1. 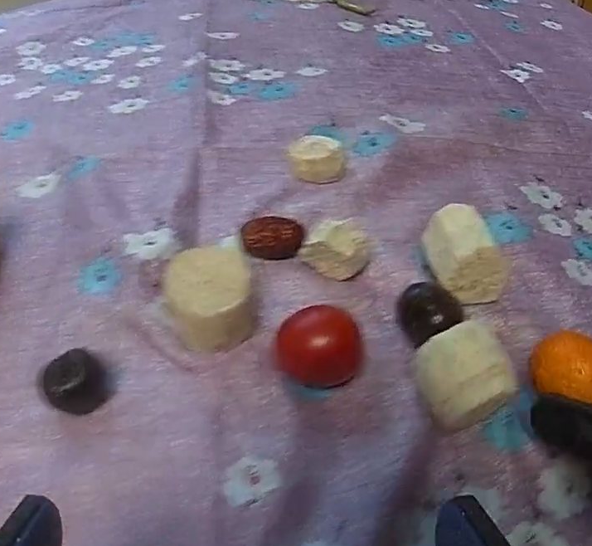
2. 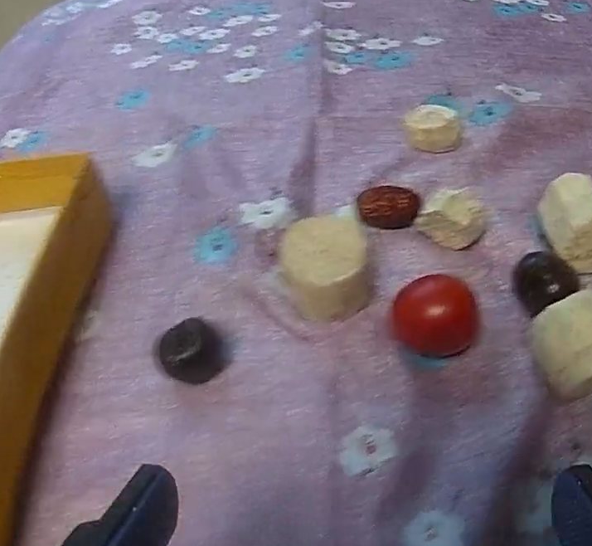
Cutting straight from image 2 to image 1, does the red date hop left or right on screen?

left

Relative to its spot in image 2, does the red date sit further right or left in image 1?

left

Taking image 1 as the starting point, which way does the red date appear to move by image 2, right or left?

right

